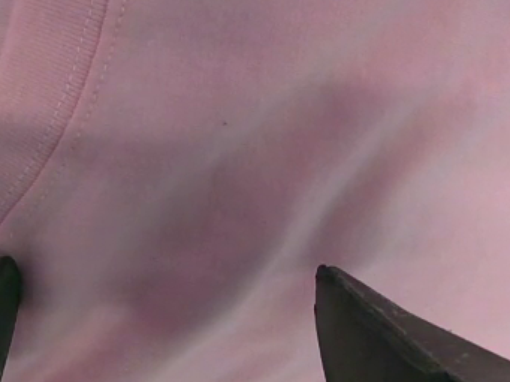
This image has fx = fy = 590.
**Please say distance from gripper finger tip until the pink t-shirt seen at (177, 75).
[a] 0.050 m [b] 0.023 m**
a

